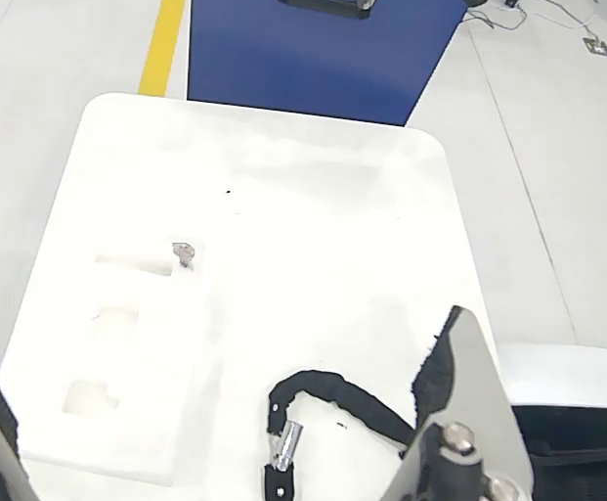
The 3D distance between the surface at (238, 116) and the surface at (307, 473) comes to fifty-six centimetres.
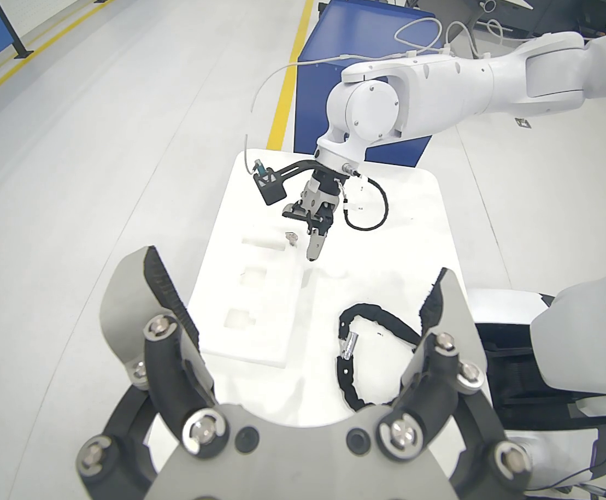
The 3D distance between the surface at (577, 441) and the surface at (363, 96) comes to one hundred three centimetres.
